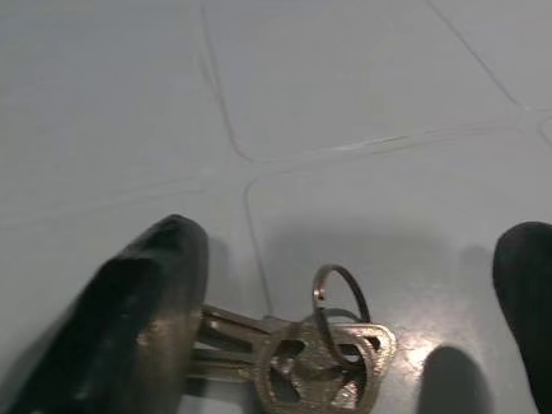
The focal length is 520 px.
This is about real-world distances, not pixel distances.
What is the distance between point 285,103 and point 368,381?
9.5cm

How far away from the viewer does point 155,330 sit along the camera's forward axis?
7.6cm

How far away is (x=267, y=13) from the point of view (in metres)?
0.209

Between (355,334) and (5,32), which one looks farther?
(5,32)

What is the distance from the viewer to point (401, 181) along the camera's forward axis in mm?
140

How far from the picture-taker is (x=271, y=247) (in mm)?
121

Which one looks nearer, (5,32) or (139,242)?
(139,242)

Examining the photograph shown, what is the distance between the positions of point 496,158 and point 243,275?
8.8 centimetres

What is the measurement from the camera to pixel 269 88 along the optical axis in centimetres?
16.9

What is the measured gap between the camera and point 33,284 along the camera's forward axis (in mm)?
112

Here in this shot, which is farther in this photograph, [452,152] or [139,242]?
[452,152]

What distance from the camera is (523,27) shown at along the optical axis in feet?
0.731

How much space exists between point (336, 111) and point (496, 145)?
51 millimetres

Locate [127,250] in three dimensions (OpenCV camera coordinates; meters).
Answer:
(-0.026, 0.007, 0.091)

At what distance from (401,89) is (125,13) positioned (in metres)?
0.107

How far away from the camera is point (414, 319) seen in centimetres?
11.0

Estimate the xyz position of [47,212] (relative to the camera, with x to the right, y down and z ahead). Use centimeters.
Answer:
(-5.4, 0.1, 12.5)

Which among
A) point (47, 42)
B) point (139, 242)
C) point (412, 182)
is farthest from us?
point (47, 42)

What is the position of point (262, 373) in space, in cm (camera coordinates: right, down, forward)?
(-0.2, 3.1, 9.6)

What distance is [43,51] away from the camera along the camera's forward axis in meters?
0.174

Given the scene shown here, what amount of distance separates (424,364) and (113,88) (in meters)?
0.120

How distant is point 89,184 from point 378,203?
0.239 ft

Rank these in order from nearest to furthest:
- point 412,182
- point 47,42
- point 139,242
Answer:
point 139,242 < point 412,182 < point 47,42
